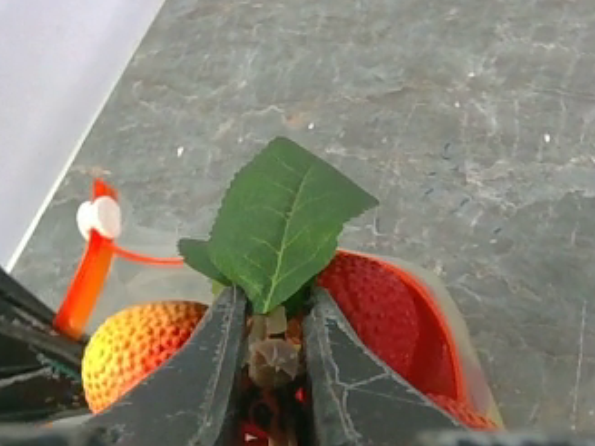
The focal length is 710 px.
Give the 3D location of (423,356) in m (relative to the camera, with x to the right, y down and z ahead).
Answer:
(0.028, 0.029, 0.157)

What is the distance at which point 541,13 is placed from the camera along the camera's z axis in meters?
0.486

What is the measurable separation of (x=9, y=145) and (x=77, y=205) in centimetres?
13.1

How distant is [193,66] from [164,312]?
54.6 cm

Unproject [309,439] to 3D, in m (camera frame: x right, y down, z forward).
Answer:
(0.002, 0.035, 0.116)

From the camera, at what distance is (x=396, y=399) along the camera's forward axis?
88 millimetres

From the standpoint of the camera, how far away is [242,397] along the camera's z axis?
109 mm

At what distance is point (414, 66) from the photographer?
0.530 metres

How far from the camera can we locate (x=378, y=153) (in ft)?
1.705

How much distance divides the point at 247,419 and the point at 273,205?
0.176ft

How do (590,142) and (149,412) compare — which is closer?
(149,412)

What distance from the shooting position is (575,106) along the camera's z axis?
44.6cm

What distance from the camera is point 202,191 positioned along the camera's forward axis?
2.002 ft

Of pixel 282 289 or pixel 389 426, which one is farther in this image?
pixel 282 289

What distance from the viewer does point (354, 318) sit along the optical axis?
151 mm

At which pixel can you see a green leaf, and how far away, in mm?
[276, 220], 153 mm

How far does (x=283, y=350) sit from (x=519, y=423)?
31.4 cm

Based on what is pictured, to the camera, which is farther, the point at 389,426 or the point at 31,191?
the point at 31,191
